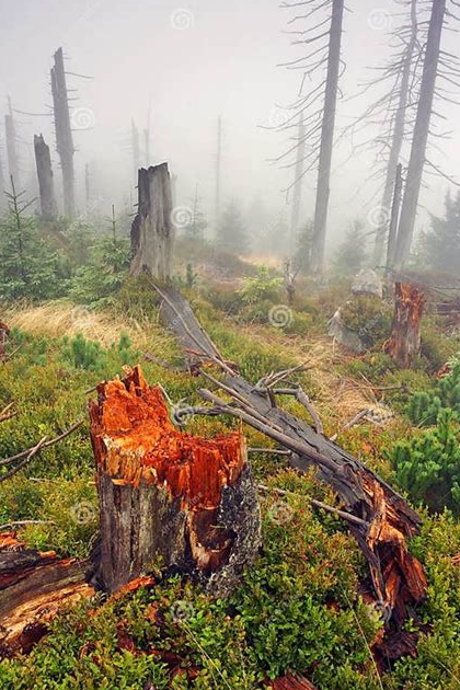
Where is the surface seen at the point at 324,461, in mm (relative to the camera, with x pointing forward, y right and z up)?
(3130, 705, -867)

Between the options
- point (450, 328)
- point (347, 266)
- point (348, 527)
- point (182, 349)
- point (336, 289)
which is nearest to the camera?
point (348, 527)

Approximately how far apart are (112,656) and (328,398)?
5167 millimetres

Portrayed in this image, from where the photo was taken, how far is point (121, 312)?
9.01 meters

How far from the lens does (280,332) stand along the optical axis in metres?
9.74

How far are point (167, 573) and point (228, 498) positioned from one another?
55cm

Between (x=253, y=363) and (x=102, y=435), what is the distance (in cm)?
485

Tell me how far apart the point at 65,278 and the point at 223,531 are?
1043 centimetres

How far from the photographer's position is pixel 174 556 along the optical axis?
2.32 metres

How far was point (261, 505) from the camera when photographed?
10.0 feet

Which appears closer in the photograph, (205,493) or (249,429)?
(205,493)

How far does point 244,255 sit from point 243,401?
27.3 m

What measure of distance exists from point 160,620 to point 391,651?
131 cm

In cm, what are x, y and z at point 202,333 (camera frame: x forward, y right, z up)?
(787, -52, 21)

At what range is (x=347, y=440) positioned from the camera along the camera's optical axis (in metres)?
4.53

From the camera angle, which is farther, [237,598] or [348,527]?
[348,527]

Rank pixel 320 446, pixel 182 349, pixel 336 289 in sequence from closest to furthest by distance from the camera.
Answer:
pixel 320 446
pixel 182 349
pixel 336 289

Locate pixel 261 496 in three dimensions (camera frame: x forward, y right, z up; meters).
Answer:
(3.24, 0.24, -1.17)

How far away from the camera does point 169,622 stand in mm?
2135

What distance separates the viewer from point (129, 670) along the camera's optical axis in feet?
6.34

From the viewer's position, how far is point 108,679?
193 centimetres

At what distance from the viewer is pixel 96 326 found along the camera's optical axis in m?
8.26

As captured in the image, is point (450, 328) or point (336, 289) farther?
point (336, 289)
